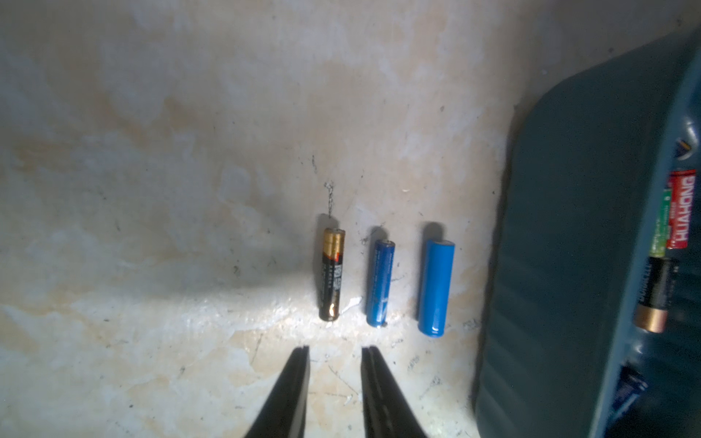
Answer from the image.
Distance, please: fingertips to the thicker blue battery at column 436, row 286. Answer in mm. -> Around 61 mm to the thicker blue battery at column 436, row 286.
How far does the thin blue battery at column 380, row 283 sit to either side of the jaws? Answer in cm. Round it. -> Looks like 2 cm to the right.
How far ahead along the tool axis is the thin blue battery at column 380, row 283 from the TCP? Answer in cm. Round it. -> Close to 3 cm.
